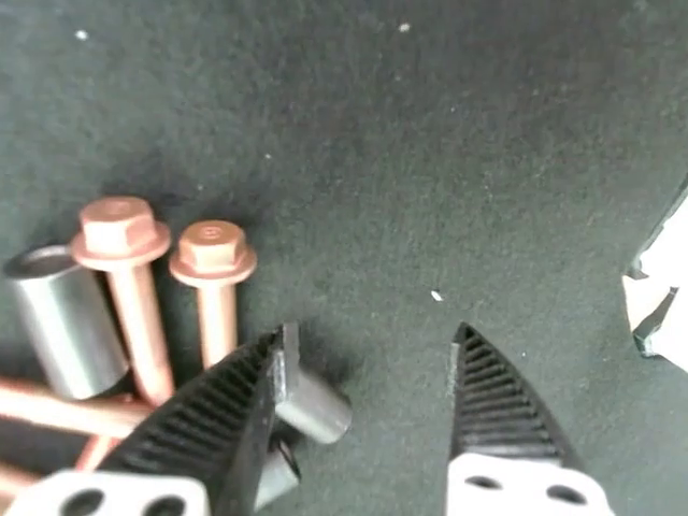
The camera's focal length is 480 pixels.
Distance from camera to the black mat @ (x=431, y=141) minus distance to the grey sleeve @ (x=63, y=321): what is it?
~2.8 centimetres
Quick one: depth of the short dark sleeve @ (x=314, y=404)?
~16.6 centimetres
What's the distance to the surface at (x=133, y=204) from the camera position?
~12.6 centimetres
